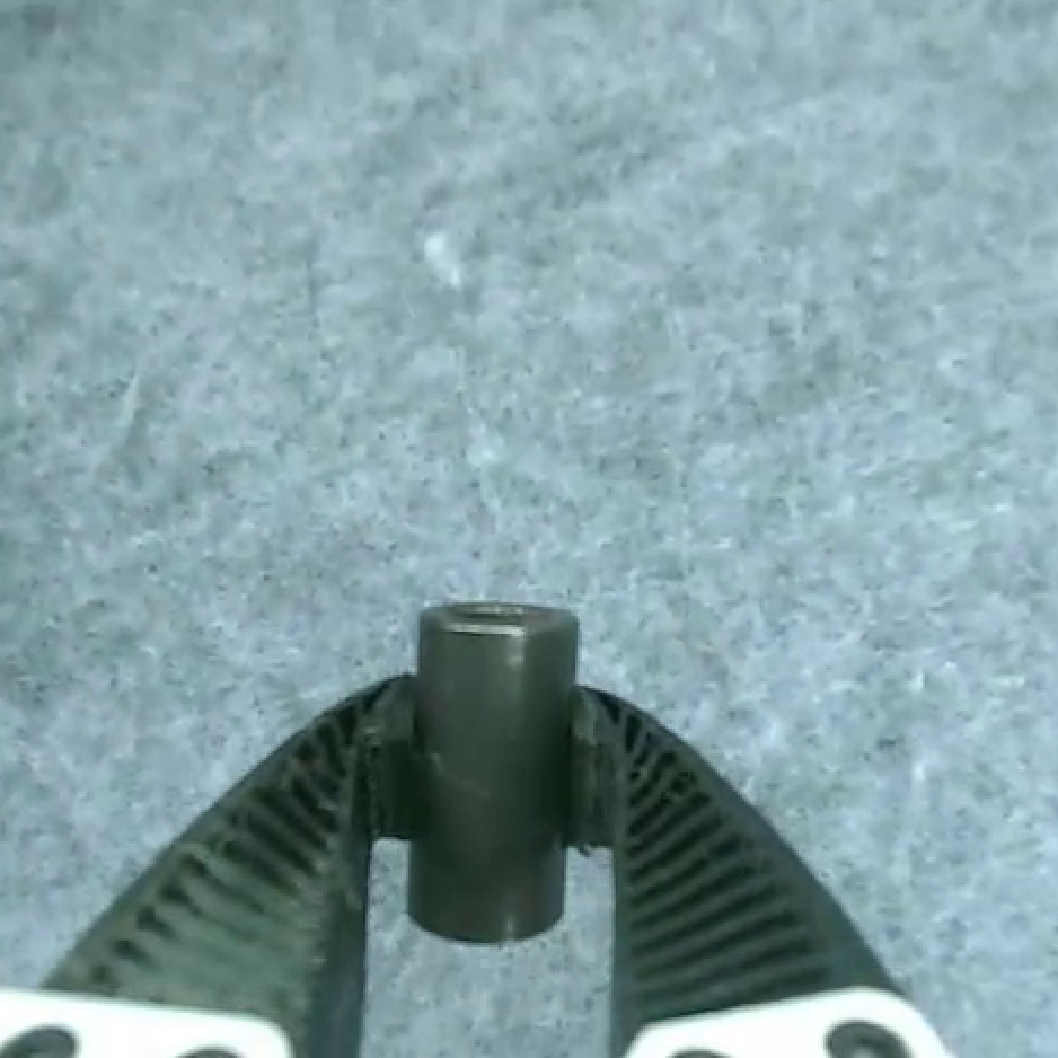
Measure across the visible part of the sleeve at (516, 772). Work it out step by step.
Physical size ~ 1.8 cm
Edge pixels: (415, 771), (572, 774)
Apparent size = sqrt((572 - 415)**2 + (774 - 771)**2) = 157 px
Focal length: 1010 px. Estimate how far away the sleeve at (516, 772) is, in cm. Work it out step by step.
Distance = focal length * physical size / apparent size = 1010 * 1.8 / 157 = 11.6 cm
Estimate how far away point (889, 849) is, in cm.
15.1
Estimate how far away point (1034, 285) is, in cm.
15.2
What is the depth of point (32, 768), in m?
0.17
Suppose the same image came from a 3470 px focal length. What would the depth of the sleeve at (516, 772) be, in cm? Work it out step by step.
Distance = focal length * physical size / apparent size = 3470 * 1.8 / 157 = 39.8 cm
